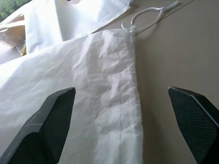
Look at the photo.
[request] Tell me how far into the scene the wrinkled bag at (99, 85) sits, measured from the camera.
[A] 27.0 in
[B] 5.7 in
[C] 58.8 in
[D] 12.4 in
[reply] B
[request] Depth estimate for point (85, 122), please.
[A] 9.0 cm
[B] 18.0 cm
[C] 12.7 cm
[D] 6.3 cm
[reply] C
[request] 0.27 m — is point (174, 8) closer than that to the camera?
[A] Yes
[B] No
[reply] A
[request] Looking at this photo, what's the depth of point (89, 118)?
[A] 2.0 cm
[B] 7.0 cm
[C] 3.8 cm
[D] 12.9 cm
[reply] D
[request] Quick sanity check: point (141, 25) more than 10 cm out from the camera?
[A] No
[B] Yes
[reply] B
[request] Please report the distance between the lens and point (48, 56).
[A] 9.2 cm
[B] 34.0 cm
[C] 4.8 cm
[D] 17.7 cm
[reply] D
